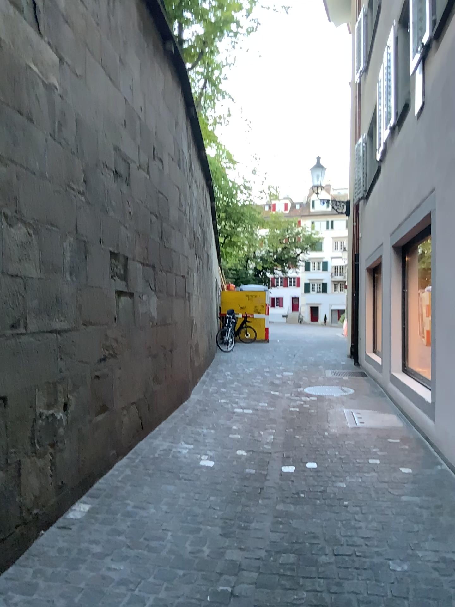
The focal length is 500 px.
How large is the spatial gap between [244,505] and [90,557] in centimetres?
103

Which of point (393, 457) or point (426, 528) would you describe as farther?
point (393, 457)

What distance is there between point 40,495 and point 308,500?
1.63 metres

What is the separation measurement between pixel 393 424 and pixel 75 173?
12.3ft

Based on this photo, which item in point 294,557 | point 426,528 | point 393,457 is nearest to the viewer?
point 294,557

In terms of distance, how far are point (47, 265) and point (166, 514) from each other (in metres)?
1.62

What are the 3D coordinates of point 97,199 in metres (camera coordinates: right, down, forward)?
(-0.95, -0.72, 3.69)

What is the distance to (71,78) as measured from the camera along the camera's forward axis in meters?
3.34

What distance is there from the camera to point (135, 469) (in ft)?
12.3

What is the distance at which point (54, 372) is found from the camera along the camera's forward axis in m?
2.91

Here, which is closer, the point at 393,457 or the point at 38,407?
the point at 38,407

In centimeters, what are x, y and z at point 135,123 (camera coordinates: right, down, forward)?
(-88, -168, 487)

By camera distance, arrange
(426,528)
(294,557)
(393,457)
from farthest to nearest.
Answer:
(393,457) > (426,528) > (294,557)

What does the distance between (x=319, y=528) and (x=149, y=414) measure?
2.50m

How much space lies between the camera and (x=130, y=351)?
4.39 m

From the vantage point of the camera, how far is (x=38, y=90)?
9.32 feet

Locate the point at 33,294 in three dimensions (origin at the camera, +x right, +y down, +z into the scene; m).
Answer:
(-1.04, -0.02, 2.71)

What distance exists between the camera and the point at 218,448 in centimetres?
436

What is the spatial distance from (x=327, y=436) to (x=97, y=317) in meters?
2.41

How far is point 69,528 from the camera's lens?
2.81 meters

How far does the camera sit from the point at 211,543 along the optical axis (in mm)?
2686

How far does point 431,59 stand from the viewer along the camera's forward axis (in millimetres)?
4422
